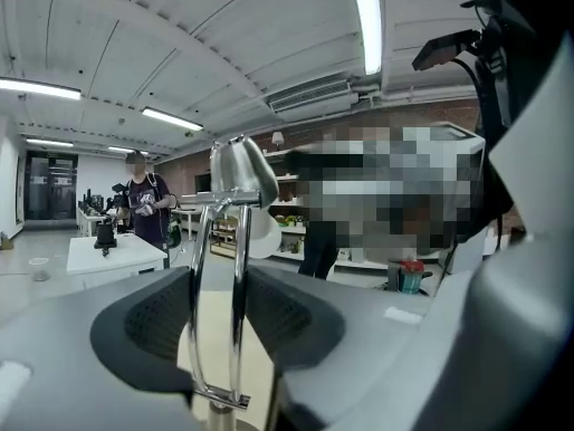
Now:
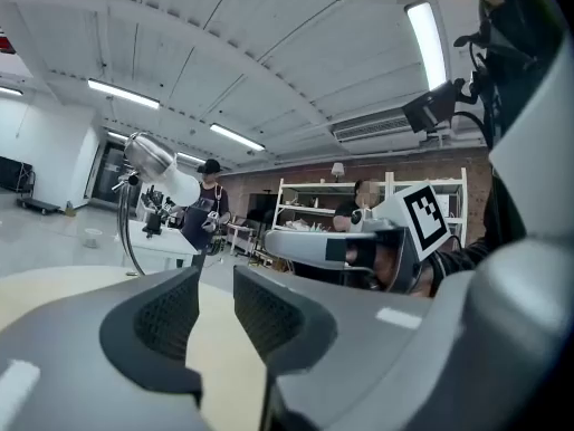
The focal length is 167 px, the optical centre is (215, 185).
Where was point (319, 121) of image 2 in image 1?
[255, 93]
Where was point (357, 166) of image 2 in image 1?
[295, 133]
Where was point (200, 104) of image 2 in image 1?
[127, 88]
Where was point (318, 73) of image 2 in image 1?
[254, 44]
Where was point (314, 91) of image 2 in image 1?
[249, 63]
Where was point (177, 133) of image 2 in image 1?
[104, 125]
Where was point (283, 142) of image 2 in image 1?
[219, 119]
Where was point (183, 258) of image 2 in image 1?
[153, 266]
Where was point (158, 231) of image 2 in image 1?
[112, 243]
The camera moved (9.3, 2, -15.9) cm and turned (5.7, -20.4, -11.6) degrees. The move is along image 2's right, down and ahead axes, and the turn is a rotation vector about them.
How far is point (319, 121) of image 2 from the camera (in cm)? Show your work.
Match in image 1: (255, 93)
Lens distortion: too large to triangulate
Estimated depth ≈ 235.1 cm
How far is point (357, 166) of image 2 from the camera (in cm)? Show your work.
Match in image 1: (295, 133)
Lens distortion: too large to triangulate
Estimated depth ≈ 261.8 cm
